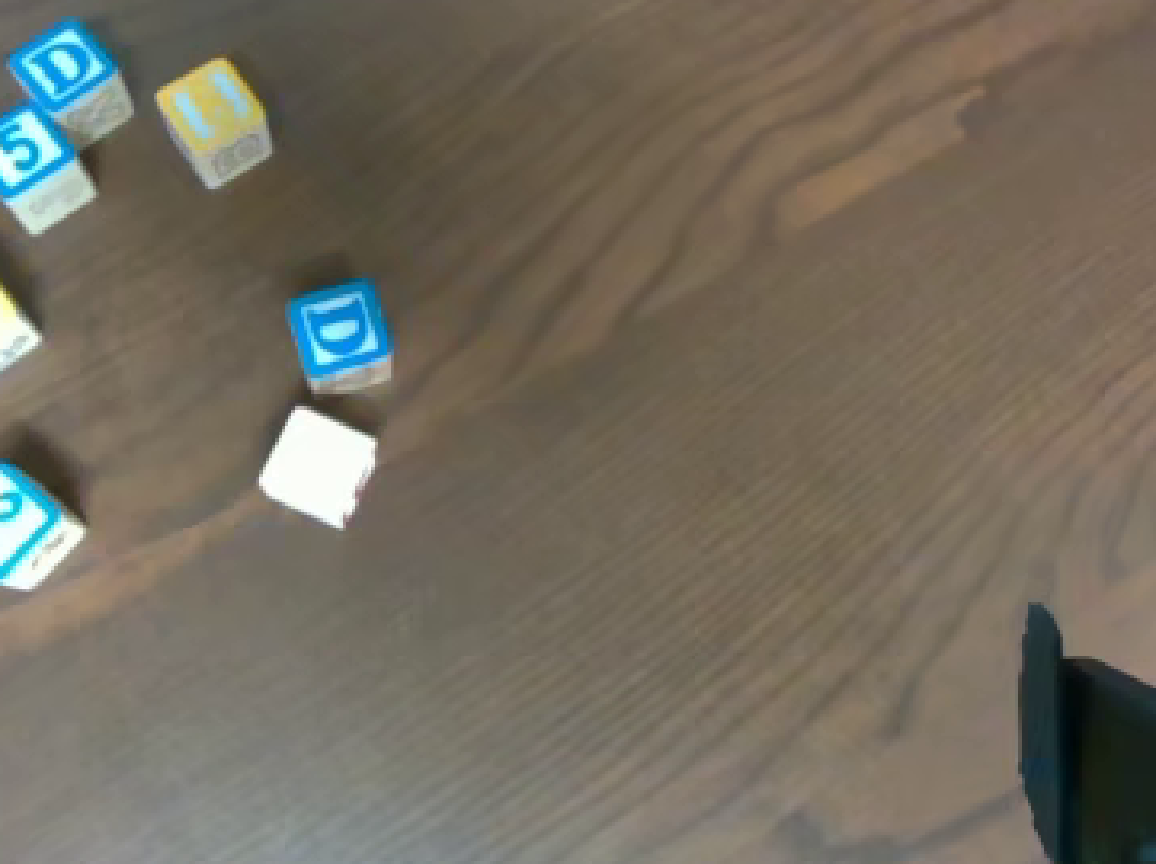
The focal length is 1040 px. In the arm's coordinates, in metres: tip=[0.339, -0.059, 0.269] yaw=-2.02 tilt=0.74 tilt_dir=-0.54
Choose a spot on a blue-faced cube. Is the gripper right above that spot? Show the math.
Blue-faced cube: pixel (11, 526)
Spot straight below the gripper: (418, 752)
Gap right in the picture ≈ -0.138 m
Gap up in the picture ≈ 0.070 m
Picture right, in the arm's axes = (cos(yaw), sin(yaw)) = (cos(-2.02), sin(-2.02)) = (-0.434, -0.901)
Picture up, in the arm's axes = (-sin(yaw), cos(yaw)) = (0.901, -0.434)
Move = gap right × picture right + gap up × picture up = -0.138 × (-0.434, -0.901) + 0.070 × (0.901, -0.434) = (0.123, 0.094) m
Target = tip + move = (0.339, -0.059) + (0.123, 0.094) = (0.462, 0.035) m
Length of the move = √(0.123² + 0.094²) = 0.155 m
Lined up (within 0.02 m)? 0.155 ≥ 0.02, so no
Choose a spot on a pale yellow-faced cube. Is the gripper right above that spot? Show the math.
Pale yellow-faced cube: pixel (216, 123)
Spot straight below the gripper: (418, 752)
Gap right in the picture ≈ -0.083 m
Gap up in the picture ≈ 0.224 m
Picture right, in the arm's axes = (cos(yaw), sin(yaw)) = (cos(-2.02), sin(-2.02)) = (-0.434, -0.901)
Picture up, in the arm's axes = (-sin(yaw), cos(yaw)) = (0.901, -0.434)
Move = gap right × picture right + gap up × picture up = -0.083 × (-0.434, -0.901) + 0.224 × (0.901, -0.434) = (0.238, -0.022) m
Target = tip + move = (0.339, -0.059) + (0.238, -0.022) = (0.577, -0.081) m
Length of the move = √(0.238² + (-0.022)²) = 0.239 m
Lined up (within 0.02 m)? 0.239 ≥ 0.02, so no
